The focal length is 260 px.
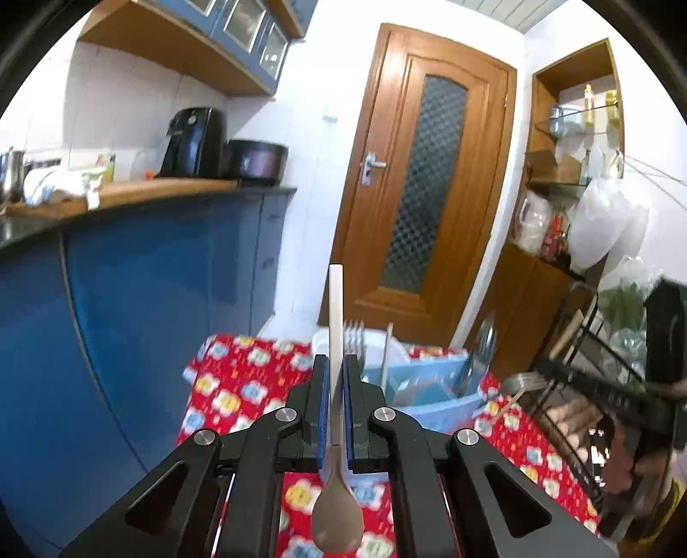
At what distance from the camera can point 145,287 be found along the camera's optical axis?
0.46m

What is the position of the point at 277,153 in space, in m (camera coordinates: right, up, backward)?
(-0.281, 0.643, -1.078)

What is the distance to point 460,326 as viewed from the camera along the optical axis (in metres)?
1.57

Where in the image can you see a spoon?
(336,309)

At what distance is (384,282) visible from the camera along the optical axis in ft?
4.99

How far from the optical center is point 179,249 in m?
0.56

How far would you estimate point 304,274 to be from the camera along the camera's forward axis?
5.155 feet

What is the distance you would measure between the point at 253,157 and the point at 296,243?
1.914 ft

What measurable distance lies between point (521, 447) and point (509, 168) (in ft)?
4.83

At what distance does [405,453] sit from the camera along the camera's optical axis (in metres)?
0.06

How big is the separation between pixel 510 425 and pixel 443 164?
1.31m

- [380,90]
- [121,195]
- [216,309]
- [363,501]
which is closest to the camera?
[363,501]

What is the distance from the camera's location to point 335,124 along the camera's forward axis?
122.2cm

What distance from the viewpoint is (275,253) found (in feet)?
4.63

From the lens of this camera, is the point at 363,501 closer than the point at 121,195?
Yes

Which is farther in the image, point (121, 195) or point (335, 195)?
point (335, 195)

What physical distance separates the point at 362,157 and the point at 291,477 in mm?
1388

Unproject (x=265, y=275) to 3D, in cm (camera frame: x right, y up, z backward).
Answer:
(-37.5, 8.9, -133.2)
